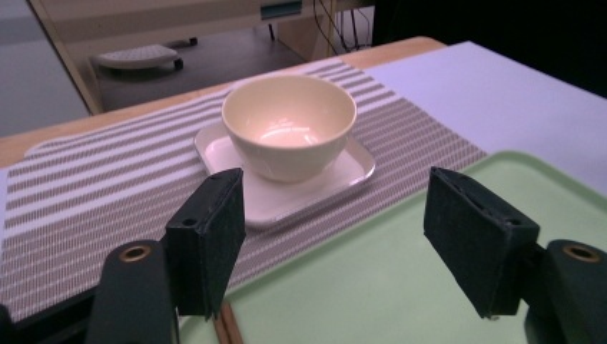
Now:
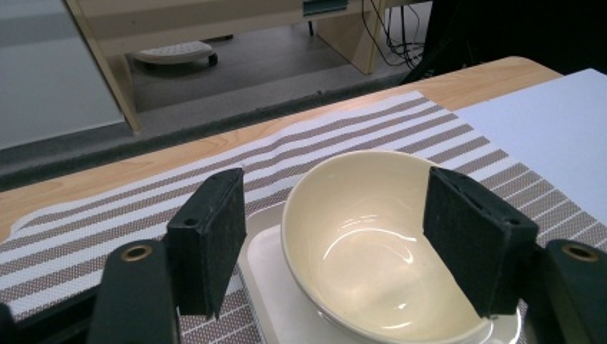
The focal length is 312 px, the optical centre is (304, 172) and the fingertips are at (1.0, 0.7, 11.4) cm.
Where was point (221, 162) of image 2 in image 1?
[185, 107]
